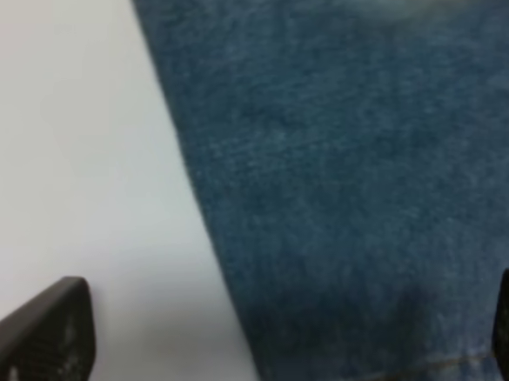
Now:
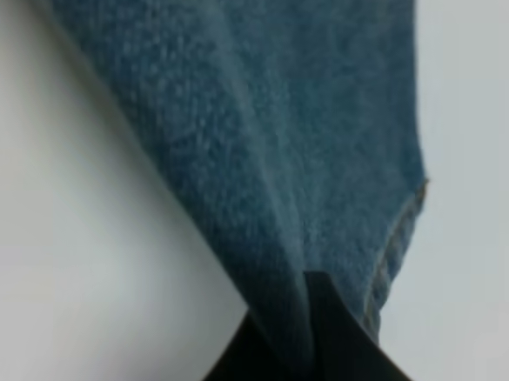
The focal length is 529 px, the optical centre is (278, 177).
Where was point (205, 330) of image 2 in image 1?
out of view
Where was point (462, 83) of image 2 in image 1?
out of view
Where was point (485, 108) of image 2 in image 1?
out of view
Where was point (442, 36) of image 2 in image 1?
out of view
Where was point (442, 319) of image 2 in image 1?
out of view
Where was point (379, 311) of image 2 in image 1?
out of view
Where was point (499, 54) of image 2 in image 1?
out of view
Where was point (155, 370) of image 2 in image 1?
out of view
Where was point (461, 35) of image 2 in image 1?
out of view
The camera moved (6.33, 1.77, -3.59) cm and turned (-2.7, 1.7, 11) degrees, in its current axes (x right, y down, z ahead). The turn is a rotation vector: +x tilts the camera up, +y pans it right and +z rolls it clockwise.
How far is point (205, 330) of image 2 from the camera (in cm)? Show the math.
In image 1: out of view, so can't triangulate
Estimated depth ~ 22.3 cm
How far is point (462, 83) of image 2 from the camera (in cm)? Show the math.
In image 1: out of view, so can't triangulate
Estimated depth ~ 22.6 cm
